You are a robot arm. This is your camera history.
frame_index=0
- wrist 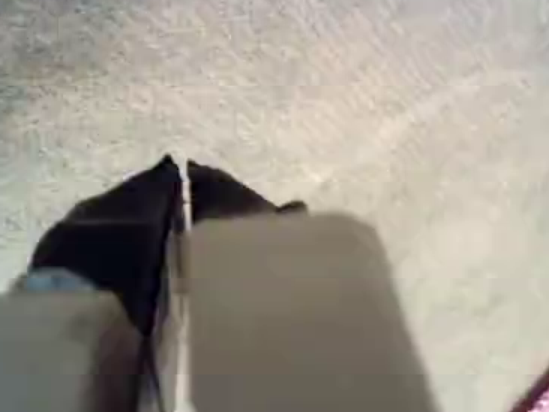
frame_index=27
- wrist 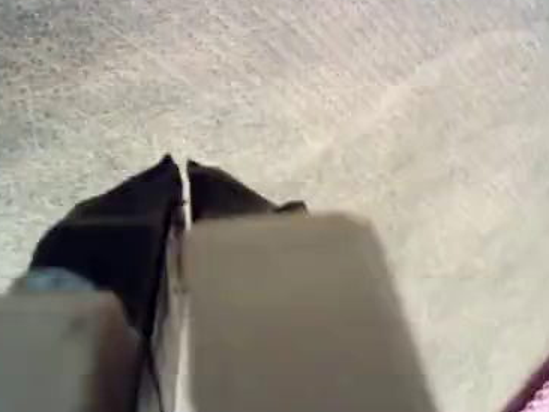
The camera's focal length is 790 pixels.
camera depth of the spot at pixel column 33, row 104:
8.5 centimetres
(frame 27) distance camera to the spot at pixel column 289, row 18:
10.1 centimetres
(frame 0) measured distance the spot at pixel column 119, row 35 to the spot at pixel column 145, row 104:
0.9 centimetres
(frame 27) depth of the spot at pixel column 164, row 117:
9.5 centimetres
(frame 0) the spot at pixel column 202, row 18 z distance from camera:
9.3 centimetres
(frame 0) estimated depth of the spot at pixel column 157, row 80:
9.3 centimetres
